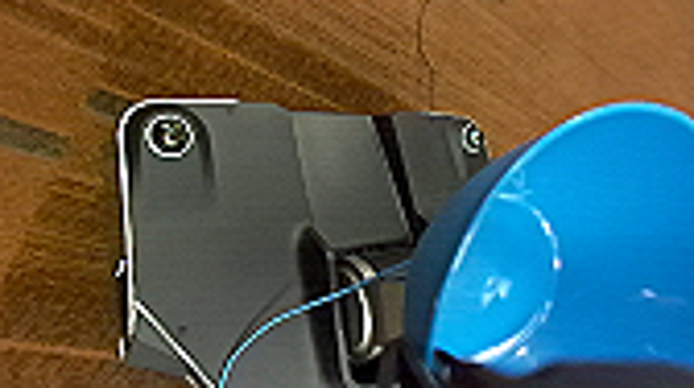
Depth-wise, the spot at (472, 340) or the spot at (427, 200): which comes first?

Of the spot at (472, 340) and the spot at (427, 200), the one in front from the camera's view is the spot at (472, 340).

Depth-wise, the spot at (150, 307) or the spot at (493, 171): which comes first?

Of the spot at (150, 307) and the spot at (493, 171), the one in front from the camera's view is the spot at (493, 171).

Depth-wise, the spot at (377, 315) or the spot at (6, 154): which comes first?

Of the spot at (377, 315) and the spot at (6, 154), the one in front from the camera's view is the spot at (377, 315).

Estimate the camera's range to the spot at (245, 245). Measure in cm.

The distance from the camera to the spot at (245, 245) is 47.0 centimeters.

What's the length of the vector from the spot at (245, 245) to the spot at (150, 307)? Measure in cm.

The spot at (245, 245) and the spot at (150, 307) sit about 12.2 centimeters from each other.

